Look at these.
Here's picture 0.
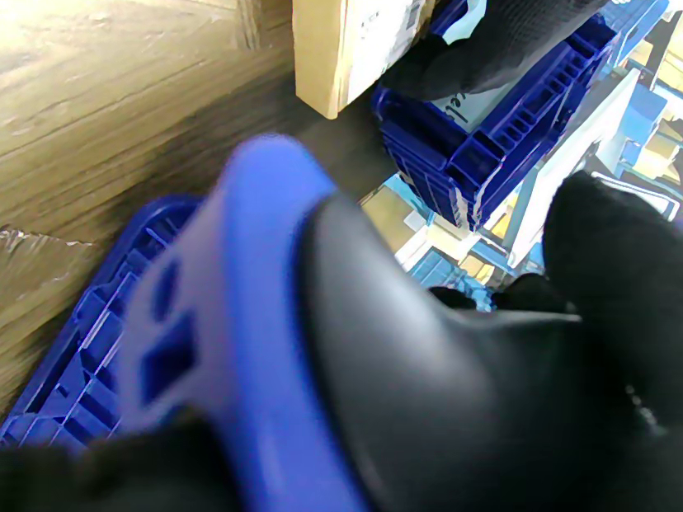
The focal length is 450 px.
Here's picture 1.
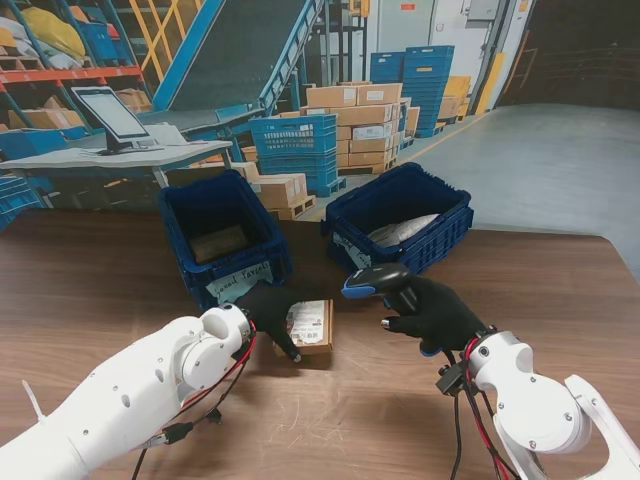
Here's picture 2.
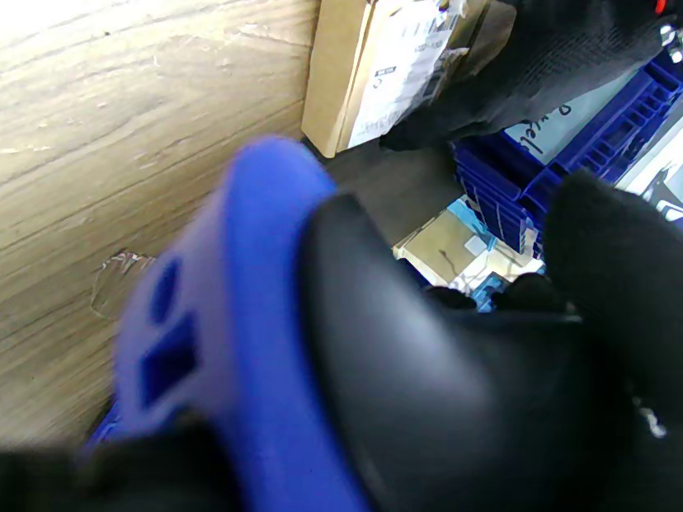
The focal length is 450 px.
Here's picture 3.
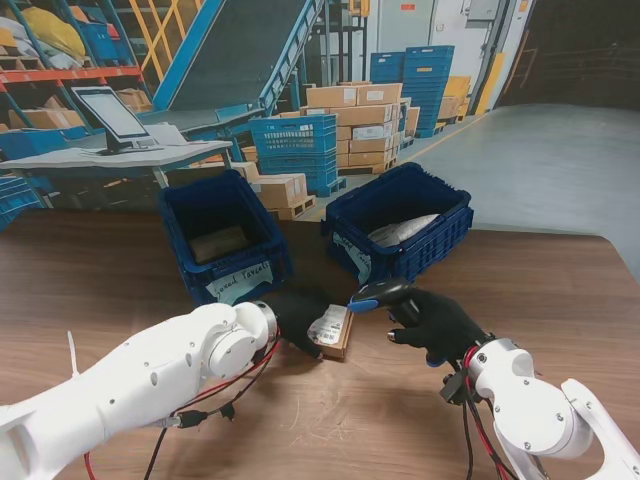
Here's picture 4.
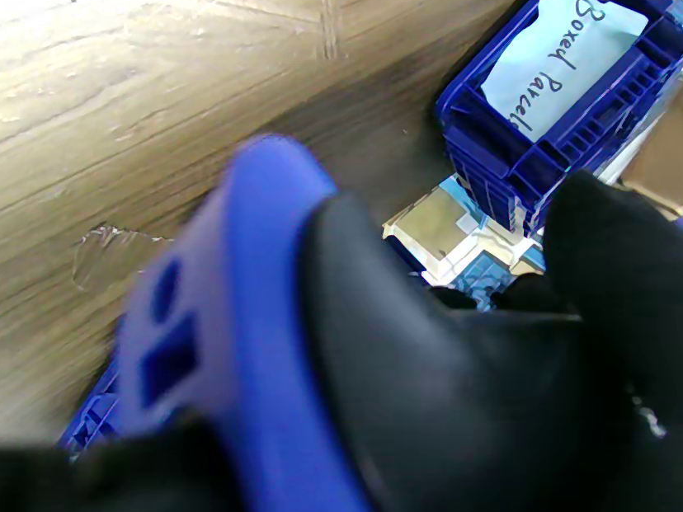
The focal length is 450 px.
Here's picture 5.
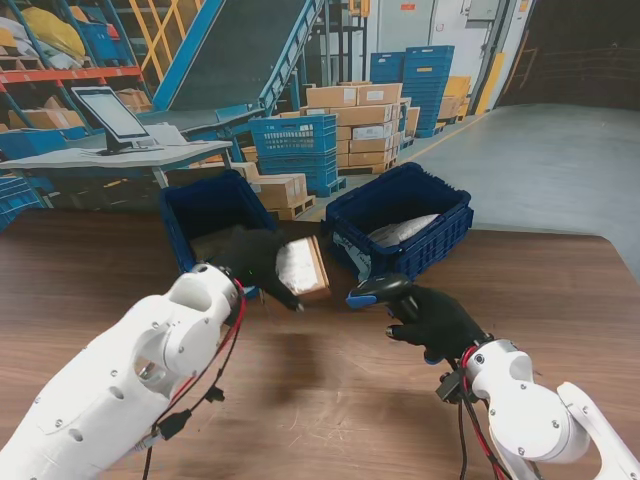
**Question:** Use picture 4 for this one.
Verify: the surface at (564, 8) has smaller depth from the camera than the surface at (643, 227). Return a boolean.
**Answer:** false

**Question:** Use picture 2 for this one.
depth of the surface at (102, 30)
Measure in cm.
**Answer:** The distance from the camera to the surface at (102, 30) is 18.2 centimetres.

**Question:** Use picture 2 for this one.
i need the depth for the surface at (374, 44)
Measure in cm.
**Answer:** Looking through the camera, the surface at (374, 44) is about 23.9 centimetres away.

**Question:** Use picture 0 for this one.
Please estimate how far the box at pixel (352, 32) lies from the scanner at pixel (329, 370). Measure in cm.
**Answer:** The segment joining the box at pixel (352, 32) and the scanner at pixel (329, 370) has a length of 24.4 centimetres.

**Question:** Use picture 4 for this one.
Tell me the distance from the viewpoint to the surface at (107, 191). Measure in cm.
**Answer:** Along the camera's viewing axis, the surface at (107, 191) is 25.8 centimetres out.

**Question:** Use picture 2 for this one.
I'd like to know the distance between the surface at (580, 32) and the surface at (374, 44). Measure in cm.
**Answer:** The actual distance between the surface at (580, 32) and the surface at (374, 44) is close to 11.0 centimetres.

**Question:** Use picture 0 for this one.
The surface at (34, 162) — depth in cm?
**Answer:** The distance from the camera to the surface at (34, 162) comes out to 24.4 centimetres.

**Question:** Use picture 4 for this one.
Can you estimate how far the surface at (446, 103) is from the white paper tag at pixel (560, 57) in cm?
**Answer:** In the real scene, the white paper tag at pixel (560, 57) and the surface at (446, 103) are separated by 10.8 centimetres, point to point.

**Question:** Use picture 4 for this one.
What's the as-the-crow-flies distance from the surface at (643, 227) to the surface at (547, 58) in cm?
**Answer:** The surface at (643, 227) and the surface at (547, 58) sit about 38.7 centimetres from each other.

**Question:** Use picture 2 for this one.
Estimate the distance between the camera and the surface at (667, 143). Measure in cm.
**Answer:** The estimated depth of the surface at (667, 143) from the camera is 76.1 centimetres.

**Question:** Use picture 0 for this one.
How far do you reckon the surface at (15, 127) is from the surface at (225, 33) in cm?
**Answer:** From the surface at (15, 127) to the surface at (225, 33) it is 11.6 centimetres.

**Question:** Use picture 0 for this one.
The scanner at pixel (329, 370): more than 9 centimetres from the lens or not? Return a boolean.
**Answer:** false

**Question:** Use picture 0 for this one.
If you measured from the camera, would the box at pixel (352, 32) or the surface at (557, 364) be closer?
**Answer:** Of the box at pixel (352, 32) and the surface at (557, 364), nearest the camera position is the surface at (557, 364).

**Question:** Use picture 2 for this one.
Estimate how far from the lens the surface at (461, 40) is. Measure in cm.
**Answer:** Judging by eye, the surface at (461, 40) is 29.4 centimetres from the camera.

